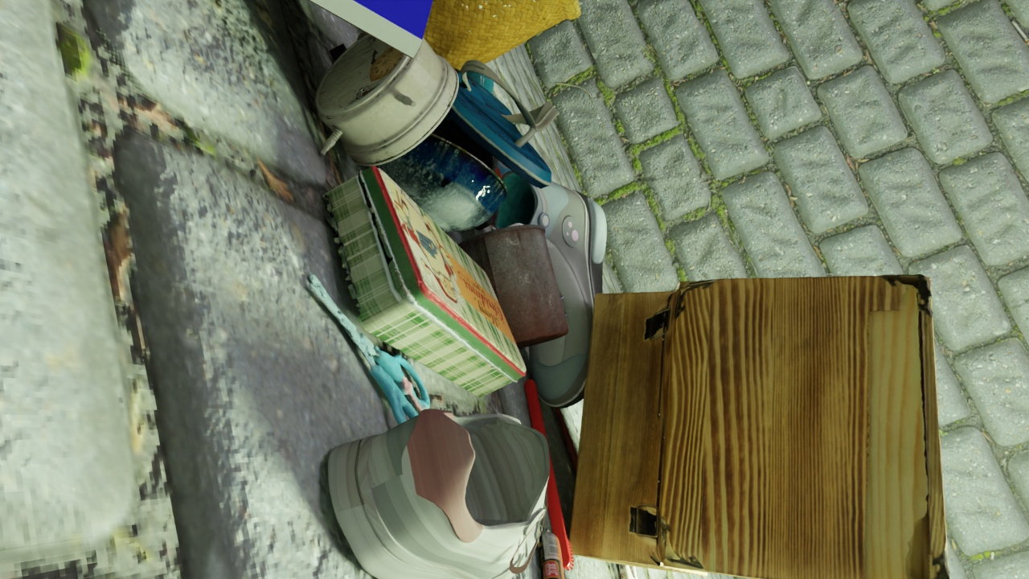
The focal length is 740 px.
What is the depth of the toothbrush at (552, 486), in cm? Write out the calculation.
Edges: (526, 379), (568, 571)
True span parallel to the image plane ≈ 19.7 cm
Apparent span = sqrt((568 - 526)^2 + (571 - 379)^2) = 197 px
Distance = focal length * true span / apparent span = 740 * 19.7 / 197 = 74.0 cm
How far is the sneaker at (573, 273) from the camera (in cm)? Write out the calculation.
Edges: (563, 185), (543, 402)
True span parallel to the image plane ≈ 23.9 cm
Apparent span = sqrt((563 - 543)^2 + (402 - 185)^2) = 218 px
Distance = focal length * true span / apparent span = 740 * 23.9 / 218 = 81.1 cm
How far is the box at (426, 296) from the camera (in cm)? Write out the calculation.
Edges: (327, 193), (516, 382)
True span parallel to the image plane ≈ 20.0 cm
Apparent span = sqrt((516 - 327)^2 + (382 - 193)^2) = 267 px
Distance = focal length * true span / apparent span = 740 * 20.0 / 267 = 55.4 cm
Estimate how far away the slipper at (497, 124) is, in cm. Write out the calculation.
Edges: (450, 112), (552, 173)
True span parallel to the image plane ≈ 11.6 cm
Apparent span = sqrt((552 - 450)^2 + (173 - 112)^2) = 119 px
Distance = focal length * true span / apparent span = 740 * 11.6 / 119 = 72.1 cm
